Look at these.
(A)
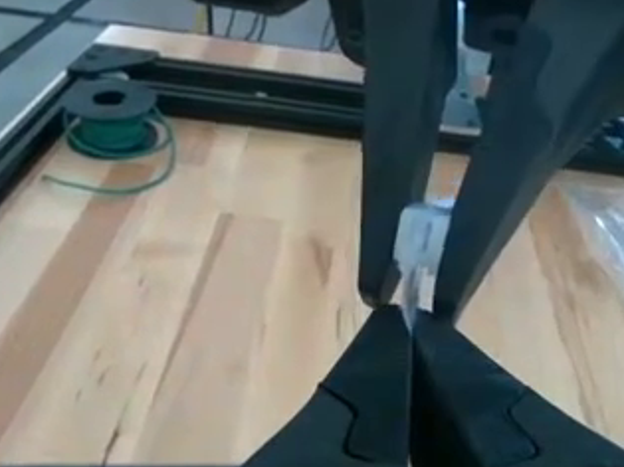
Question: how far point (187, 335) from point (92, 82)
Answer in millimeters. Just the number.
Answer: 258

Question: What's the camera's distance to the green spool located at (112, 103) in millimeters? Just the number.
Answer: 504

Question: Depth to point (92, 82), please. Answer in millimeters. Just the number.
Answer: 511

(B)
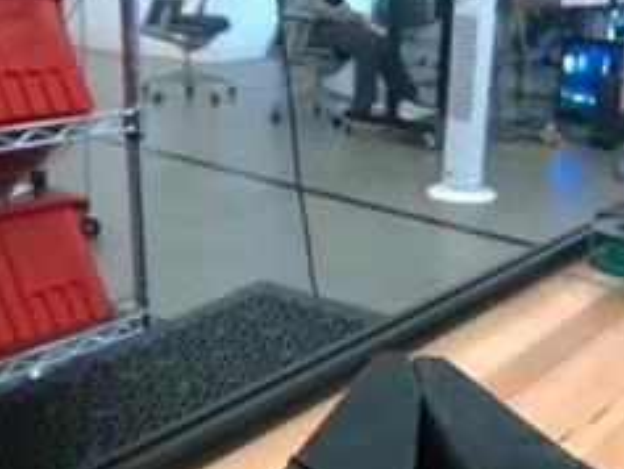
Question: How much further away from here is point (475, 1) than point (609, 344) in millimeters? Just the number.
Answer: 3014

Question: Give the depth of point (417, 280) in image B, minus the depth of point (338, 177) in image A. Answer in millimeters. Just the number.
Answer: 2290

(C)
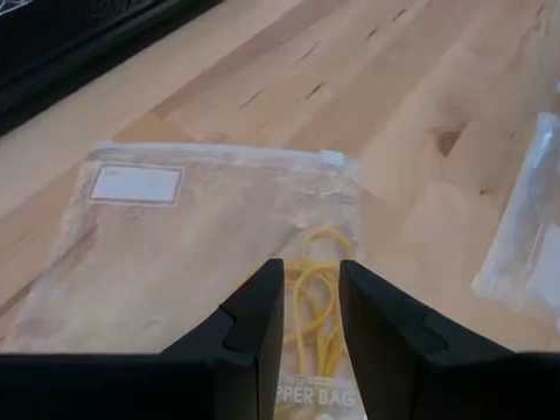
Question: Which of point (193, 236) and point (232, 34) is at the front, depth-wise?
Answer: point (193, 236)

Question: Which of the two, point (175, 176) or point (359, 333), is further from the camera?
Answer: point (175, 176)

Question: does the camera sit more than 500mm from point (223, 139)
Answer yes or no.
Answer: No

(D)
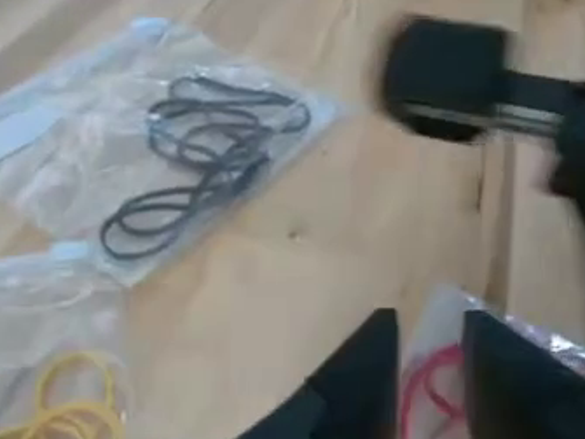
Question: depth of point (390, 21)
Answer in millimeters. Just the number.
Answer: 400

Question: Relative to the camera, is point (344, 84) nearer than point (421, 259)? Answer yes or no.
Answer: No

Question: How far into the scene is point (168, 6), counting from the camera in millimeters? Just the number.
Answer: 403

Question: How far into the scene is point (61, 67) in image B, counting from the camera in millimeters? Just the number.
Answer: 1236

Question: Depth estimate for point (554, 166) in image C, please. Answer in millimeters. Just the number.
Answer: 245

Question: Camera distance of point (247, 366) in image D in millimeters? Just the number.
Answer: 220

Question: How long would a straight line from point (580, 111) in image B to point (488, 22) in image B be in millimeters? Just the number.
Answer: 1102

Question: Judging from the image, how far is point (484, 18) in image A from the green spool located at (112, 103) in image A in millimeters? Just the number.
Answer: 408

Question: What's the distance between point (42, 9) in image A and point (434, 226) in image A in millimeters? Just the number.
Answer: 3012

